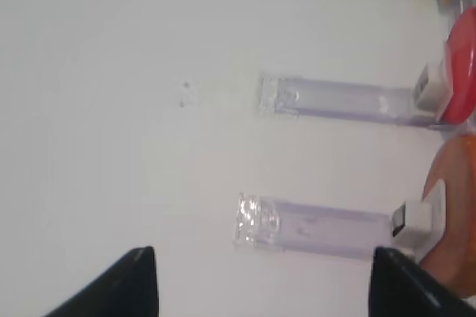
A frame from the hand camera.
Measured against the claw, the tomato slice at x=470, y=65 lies right.
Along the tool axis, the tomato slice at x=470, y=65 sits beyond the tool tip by 202 millimetres.
